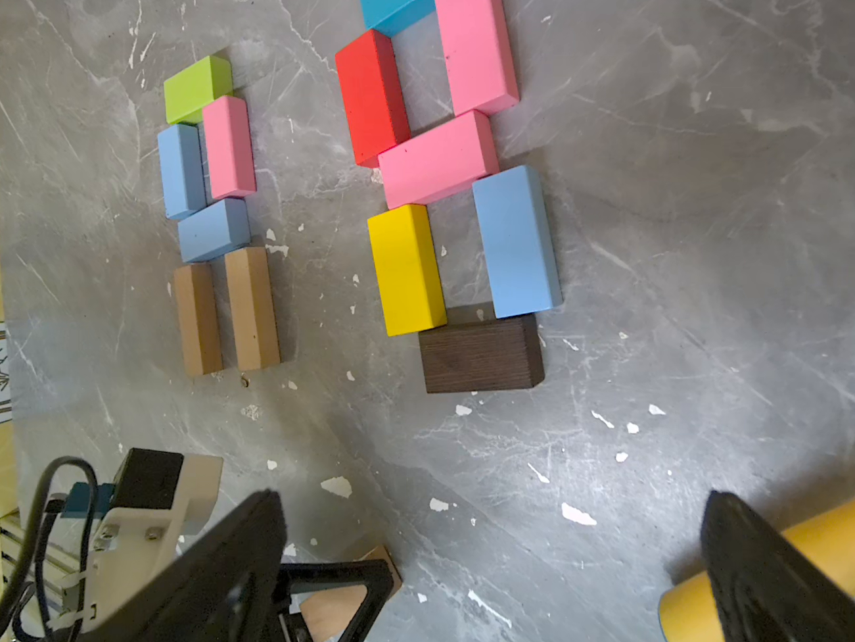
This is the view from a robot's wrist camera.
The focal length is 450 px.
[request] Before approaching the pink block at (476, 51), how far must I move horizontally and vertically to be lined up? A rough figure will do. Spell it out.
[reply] five millimetres left, seventy-eight millimetres up
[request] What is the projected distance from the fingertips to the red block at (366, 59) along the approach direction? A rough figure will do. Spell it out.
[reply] one hundred ninety millimetres
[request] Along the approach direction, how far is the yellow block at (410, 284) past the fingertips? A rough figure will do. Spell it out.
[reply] one hundred thirty-four millimetres
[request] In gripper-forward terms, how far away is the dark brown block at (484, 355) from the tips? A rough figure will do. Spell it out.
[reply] one hundred five millimetres
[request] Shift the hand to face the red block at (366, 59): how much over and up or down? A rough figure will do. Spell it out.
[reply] sixty-three millimetres left, seventy-three millimetres up
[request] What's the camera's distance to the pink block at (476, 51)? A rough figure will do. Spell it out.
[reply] two hundred three millimetres
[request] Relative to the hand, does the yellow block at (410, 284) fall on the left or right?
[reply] left
